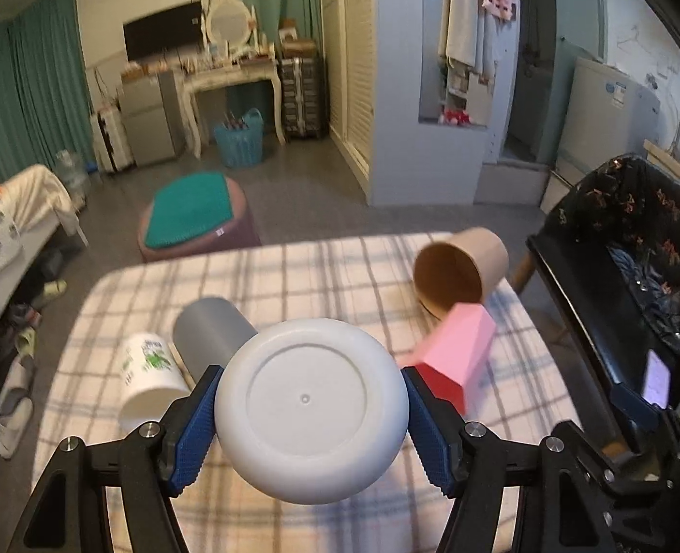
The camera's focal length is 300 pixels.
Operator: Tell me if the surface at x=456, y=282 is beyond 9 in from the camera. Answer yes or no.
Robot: yes
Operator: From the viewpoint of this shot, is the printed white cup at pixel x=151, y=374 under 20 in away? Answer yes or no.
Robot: yes
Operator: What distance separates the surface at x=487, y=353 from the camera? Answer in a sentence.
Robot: The surface at x=487, y=353 appears at a camera distance of 9.2 in.
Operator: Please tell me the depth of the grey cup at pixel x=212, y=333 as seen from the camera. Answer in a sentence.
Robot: The estimated depth of the grey cup at pixel x=212, y=333 from the camera is 8.3 in.
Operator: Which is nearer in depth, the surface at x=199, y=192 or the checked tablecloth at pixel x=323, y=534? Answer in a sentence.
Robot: In the comparison between the surface at x=199, y=192 and the checked tablecloth at pixel x=323, y=534, the closer to the camera is the checked tablecloth at pixel x=323, y=534.
